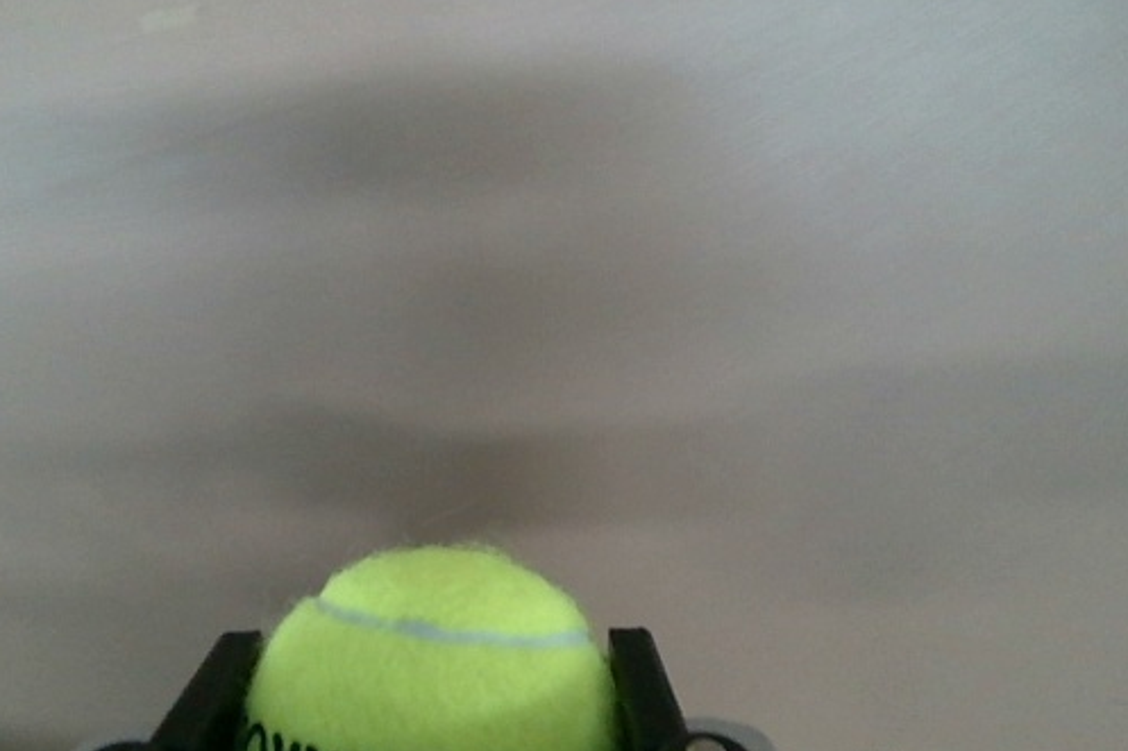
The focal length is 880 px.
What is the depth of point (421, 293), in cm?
24.2
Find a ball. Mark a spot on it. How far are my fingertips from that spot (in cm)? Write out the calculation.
Where the fingertips would meet: at (435, 665), depth ≈ 16.4 cm
Ball: at (430, 733), depth ≈ 11.8 cm
Forward = object depth - fingertip depth = 11.8 - 16.4 = -4.6 cm
Right of the fingertips ≈ 0.2 cm
Down from the fingertips ≈ -0.7 cm
Distance = sqrt(forward^2 + right^2 + down^2) = sqrt((-4.6)^2 + 0.2^2 + (-0.7)^2) = 4.7 cm
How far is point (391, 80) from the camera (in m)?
0.229
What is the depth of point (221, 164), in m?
0.241
